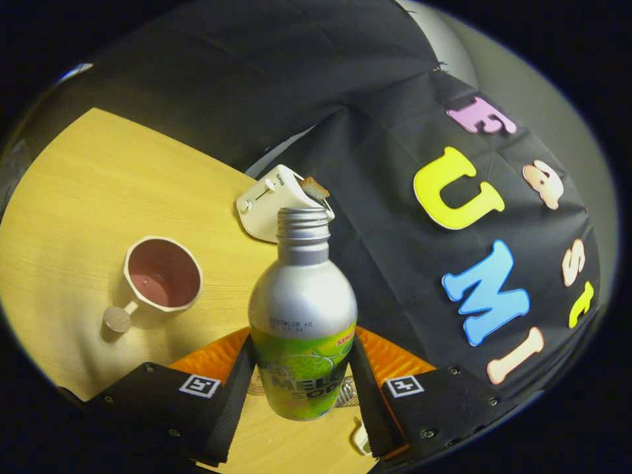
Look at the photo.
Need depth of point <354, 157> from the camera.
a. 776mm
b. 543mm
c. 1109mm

a

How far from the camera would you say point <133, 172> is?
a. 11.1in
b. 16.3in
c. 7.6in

a

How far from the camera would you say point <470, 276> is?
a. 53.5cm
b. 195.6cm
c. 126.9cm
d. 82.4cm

a

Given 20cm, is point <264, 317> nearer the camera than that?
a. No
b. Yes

b

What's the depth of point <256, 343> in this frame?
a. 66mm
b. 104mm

b

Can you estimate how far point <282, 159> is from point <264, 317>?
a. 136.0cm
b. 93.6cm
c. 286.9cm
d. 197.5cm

b

